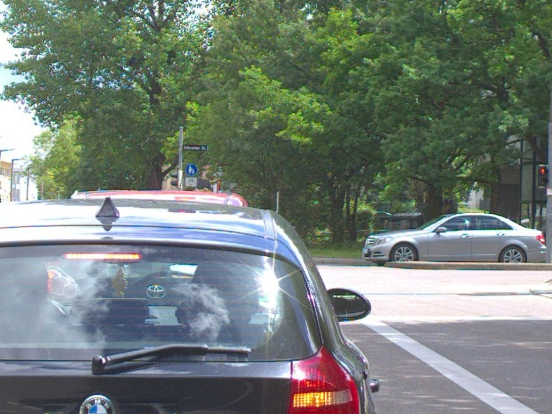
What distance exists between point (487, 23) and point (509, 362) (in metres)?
39.3

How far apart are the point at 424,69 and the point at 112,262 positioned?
1996 inches

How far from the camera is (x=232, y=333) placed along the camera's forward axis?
19.5 ft

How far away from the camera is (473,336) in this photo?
67.7ft

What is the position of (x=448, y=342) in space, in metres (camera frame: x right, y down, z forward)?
(1.69, 1.32, 19.77)

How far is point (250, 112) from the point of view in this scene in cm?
6847

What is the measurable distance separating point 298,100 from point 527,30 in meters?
7.67

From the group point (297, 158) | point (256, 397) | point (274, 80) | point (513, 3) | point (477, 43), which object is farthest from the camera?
point (297, 158)

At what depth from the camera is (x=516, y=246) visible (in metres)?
49.7

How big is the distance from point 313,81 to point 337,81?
2.33 m

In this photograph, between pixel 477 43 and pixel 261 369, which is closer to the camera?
pixel 261 369

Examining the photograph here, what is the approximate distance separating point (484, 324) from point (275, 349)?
55.4ft

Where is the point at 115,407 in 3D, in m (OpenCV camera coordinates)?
(-0.42, 0.53, 5.29)

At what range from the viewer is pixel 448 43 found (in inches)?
2554

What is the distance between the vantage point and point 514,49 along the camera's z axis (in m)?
56.7

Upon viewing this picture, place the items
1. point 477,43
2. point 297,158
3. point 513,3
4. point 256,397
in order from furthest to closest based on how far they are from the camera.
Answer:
point 297,158
point 477,43
point 513,3
point 256,397

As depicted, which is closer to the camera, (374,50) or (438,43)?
(438,43)

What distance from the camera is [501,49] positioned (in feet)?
195

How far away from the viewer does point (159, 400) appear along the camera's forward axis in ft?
17.4

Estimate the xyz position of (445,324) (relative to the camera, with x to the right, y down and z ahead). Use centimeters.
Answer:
(189, 130, 2248)

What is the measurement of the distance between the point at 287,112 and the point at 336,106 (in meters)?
1.90

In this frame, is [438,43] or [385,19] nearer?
[438,43]

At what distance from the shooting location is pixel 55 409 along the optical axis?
209 inches
